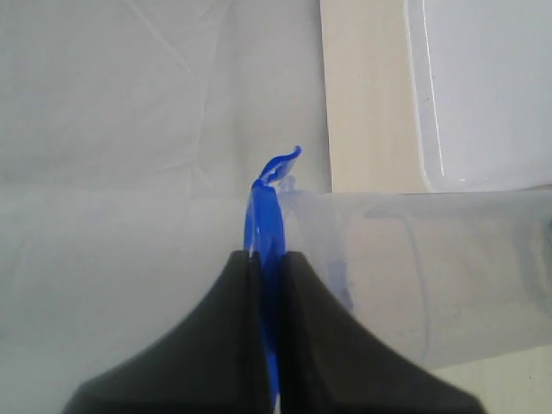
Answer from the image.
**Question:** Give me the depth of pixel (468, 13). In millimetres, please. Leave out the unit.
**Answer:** 304

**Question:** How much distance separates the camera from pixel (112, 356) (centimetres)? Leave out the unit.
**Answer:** 53.5

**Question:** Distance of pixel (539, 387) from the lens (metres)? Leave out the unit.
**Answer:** 0.270

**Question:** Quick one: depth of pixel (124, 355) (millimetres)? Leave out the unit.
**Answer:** 538

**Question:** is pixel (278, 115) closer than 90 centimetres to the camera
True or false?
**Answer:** True.

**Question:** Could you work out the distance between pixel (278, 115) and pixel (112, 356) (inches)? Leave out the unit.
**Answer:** 14.2

